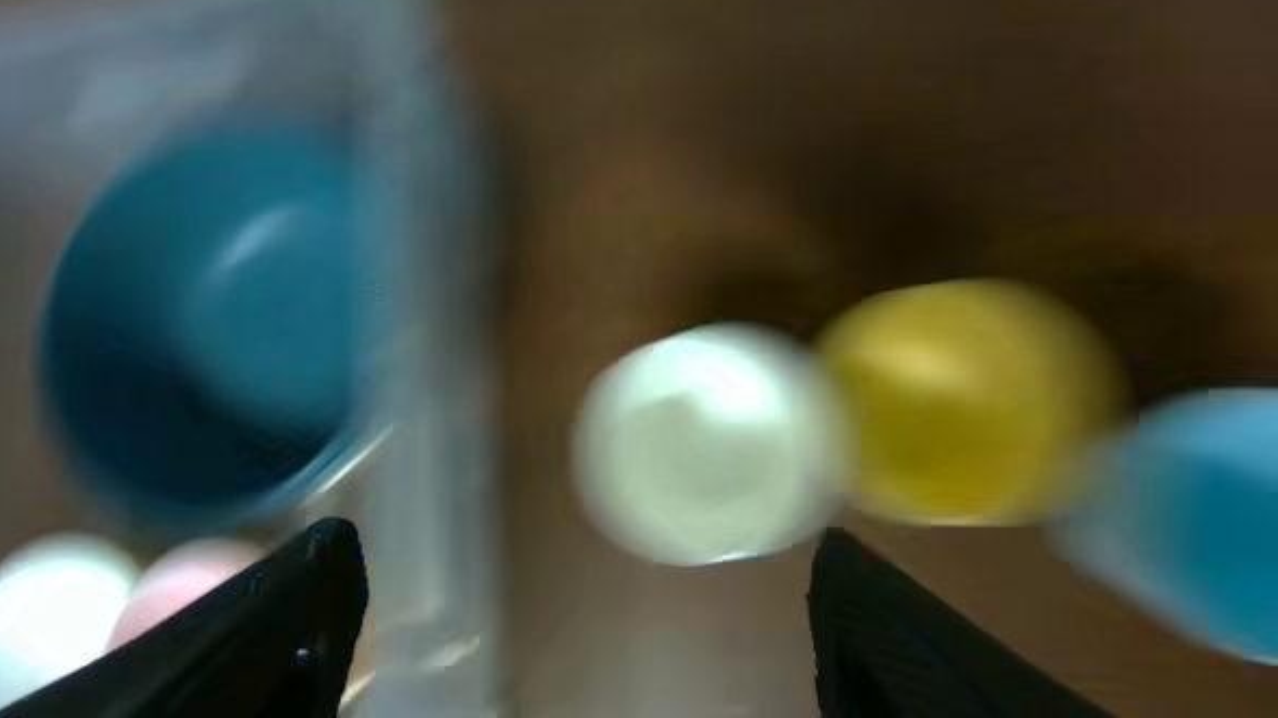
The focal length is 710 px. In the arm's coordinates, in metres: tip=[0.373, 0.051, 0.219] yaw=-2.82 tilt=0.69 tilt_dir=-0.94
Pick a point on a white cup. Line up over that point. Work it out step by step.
White cup: pixel (704, 441)
Where the gripper would land: (686, 527)
Offset right in the image: about 0.006 m
Offset up in the image: about 0.028 m
Image right, in the arm's axes = (cos(yaw), sin(yaw)) = (cos(-2.82), sin(-2.82)) = (-0.949, -0.316)
Image up, in the arm's axes = (-sin(yaw), cos(yaw)) = (0.316, -0.949)
Move = offset right * image right + offset up * image up = 0.006 * (-0.949, -0.316) + 0.028 * (0.316, -0.949) = (0.003, -0.028) m
Goal = tip + move = (0.373, 0.051) + (0.003, -0.028) = (0.376, 0.023) m
Length of the move = sqrt(0.003^2 + (-0.028)^2) = 0.028 m
Lined up before the move (within 0.02 m)? 0.028 >= 0.02, so no
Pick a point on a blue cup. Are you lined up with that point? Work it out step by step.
Blue cup: pixel (1192, 523)
Where the gripper would land: (686, 527)
Offset right in the image: about 0.150 m
Offset up in the image: about 0.003 m
Image right, in the arm's axes = (cos(yaw), sin(yaw)) = (cos(-2.82), sin(-2.82)) = (-0.949, -0.316)
Image up, in the arm's axes = (-sin(yaw), cos(yaw)) = (0.316, -0.949)
Move = offset right * image right + offset up * image up = 0.150 * (-0.949, -0.316) + 0.003 * (0.316, -0.949) = (-0.141, -0.050) m
Goal = tip + move = (0.373, 0.051) + (-0.141, -0.050) = (0.232, 0.001) m
Length of the move = sqrt((-0.141)^2 + (-0.050)^2) = 0.150 m
Lined up (within 0.02 m)? 0.150 >= 0.02, so no
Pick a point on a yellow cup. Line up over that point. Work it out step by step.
Yellow cup: pixel (968, 398)
Where the gripper would land: (686, 527)
Offset right in the image: about 0.094 m
Offset up in the image: about 0.042 m
Image right, in the arm's axes = (cos(yaw), sin(yaw)) = (cos(-2.82), sin(-2.82)) = (-0.949, -0.316)
Image up, in the arm's axes = (-sin(yaw), cos(yaw)) = (0.316, -0.949)
Move = offset right * image right + offset up * image up = 0.094 * (-0.949, -0.316) + 0.042 * (0.316, -0.949) = (-0.076, -0.070) m
Goal = tip + move = (0.373, 0.051) + (-0.076, -0.070) = (0.297, -0.019) m
Length of the move = sqrt((-0.076)^2 + (-0.070)^2) = 0.103 m
Lined up before the move (within 0.02 m)? 0.103 >= 0.02, so no
